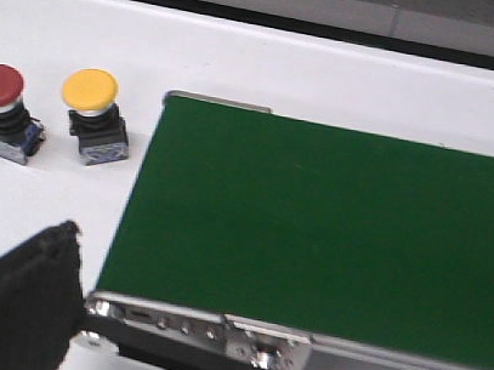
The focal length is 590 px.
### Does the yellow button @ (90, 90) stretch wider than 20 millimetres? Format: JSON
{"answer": true}

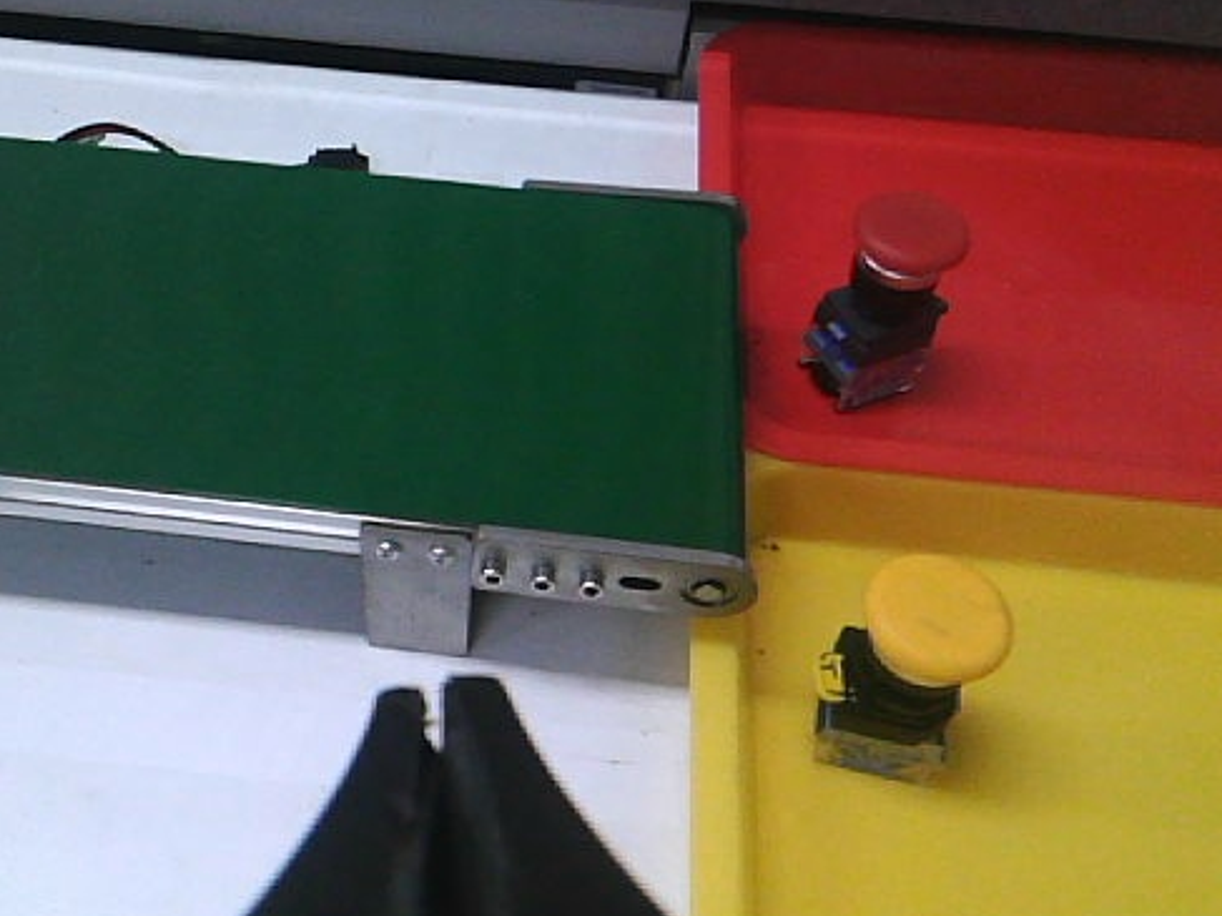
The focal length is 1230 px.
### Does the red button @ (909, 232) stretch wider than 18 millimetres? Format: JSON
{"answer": true}

